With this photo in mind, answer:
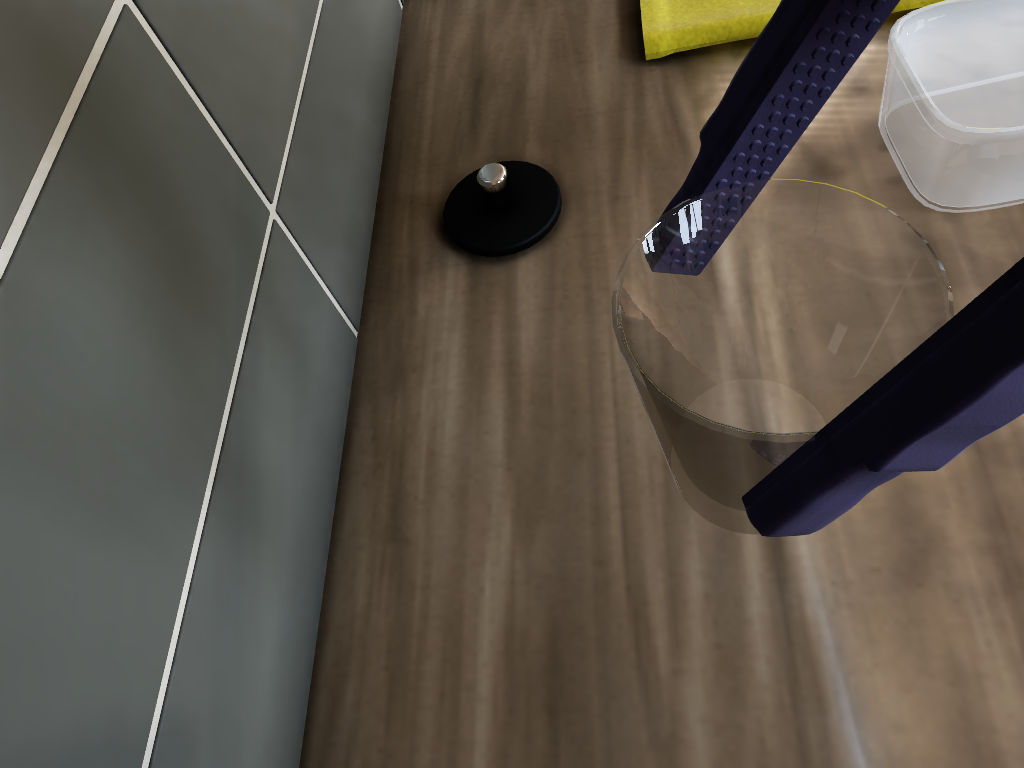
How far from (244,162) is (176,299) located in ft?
0.28

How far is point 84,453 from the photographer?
21.7 centimetres

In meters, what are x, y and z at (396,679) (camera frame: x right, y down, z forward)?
(-0.050, 0.128, 0.329)

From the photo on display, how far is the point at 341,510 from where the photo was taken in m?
0.38

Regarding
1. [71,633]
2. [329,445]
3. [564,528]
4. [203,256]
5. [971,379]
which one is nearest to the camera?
[971,379]

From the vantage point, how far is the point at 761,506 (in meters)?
0.17

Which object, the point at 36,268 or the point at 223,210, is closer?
the point at 36,268

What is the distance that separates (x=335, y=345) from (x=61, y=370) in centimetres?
18.9

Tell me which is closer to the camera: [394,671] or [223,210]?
[223,210]

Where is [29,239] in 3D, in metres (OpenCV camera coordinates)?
(-0.130, -0.039, 0.205)

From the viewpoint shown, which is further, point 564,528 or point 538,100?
point 538,100

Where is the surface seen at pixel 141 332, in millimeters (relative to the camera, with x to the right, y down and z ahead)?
(-120, -17, 247)

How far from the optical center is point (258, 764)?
0.946ft

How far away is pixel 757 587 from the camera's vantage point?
1.040 feet

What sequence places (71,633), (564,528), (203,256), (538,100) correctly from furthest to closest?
(538,100) → (564,528) → (203,256) → (71,633)

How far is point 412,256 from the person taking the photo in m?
0.45

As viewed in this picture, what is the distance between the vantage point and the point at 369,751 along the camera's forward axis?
31.6 cm

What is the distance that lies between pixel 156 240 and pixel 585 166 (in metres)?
0.27

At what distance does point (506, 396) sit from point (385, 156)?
0.21m

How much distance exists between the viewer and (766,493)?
0.562 ft

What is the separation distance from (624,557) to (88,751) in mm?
210

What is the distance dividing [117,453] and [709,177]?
189 mm

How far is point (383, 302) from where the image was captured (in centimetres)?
43.9
